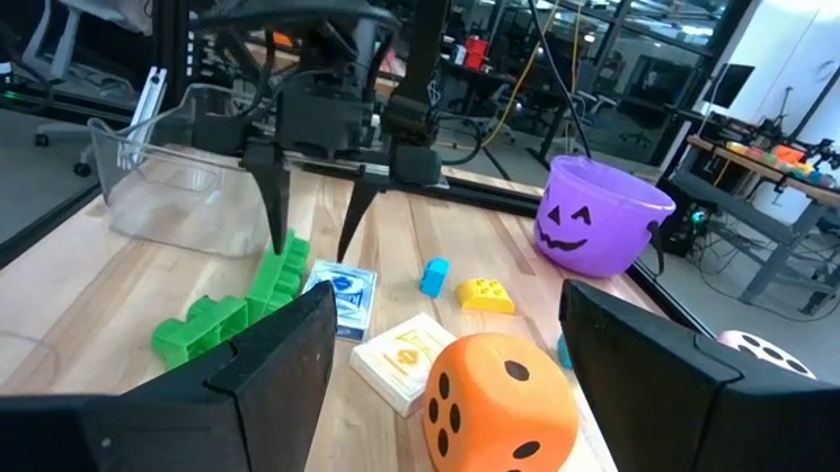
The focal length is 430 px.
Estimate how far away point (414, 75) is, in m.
0.619
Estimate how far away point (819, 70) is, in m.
3.550
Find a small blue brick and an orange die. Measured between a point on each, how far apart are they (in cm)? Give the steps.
Small blue brick: at (436, 270), depth ≈ 46.7 cm
Orange die: at (500, 418), depth ≈ 25.1 cm
Gap in the image plane ≈ 7.4 cm
Depth gap = 46.7 - 25.1 = 21.6 cm
Total distance = √(gap in the image plane² + depth gap²) = √(7.4² + 21.6²) = 22.8 cm
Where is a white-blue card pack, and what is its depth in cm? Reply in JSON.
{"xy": [355, 281], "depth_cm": 42.6}
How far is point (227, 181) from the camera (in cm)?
39.9
